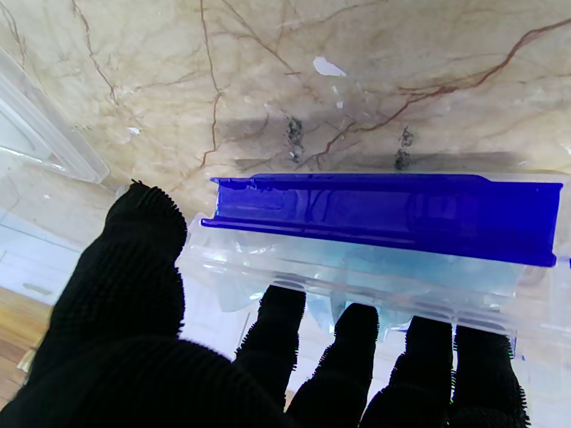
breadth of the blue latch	1.1 inches
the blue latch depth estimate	4.8 inches
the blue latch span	5.6 inches
